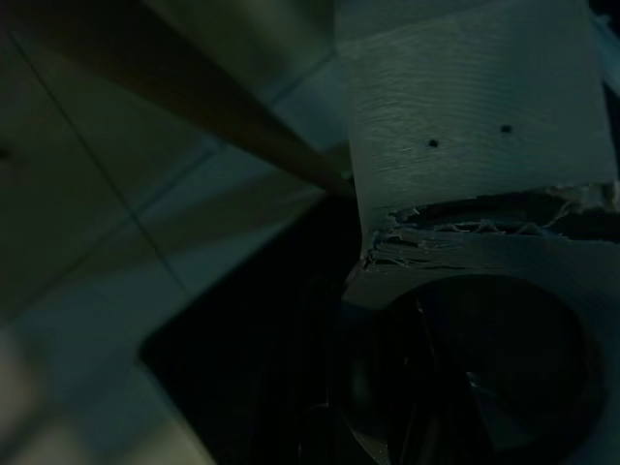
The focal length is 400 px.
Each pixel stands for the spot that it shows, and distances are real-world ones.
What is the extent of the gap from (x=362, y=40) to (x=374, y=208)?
0.038 metres

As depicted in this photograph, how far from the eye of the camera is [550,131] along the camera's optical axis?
76 mm

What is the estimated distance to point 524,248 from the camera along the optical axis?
0.228 ft

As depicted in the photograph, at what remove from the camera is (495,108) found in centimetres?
7.9

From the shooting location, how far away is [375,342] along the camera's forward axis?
8.1cm

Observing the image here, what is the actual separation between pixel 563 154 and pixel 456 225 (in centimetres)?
2.5

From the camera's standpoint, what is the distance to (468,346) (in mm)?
87

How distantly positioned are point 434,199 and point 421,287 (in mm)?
18

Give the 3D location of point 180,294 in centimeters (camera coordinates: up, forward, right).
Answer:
(-10.5, 64.2, -21.8)

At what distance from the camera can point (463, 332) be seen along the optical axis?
8.7cm

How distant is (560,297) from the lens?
7.3 cm

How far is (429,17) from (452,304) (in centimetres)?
6.1

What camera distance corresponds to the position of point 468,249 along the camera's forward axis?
72mm

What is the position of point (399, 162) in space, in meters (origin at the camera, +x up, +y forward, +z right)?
(0.014, 0.081, 0.017)

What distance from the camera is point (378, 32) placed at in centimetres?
8.6

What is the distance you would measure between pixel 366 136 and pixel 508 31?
0.035 m

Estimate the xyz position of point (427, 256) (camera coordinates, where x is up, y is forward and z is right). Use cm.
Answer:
(-0.5, 7.5, 2.1)
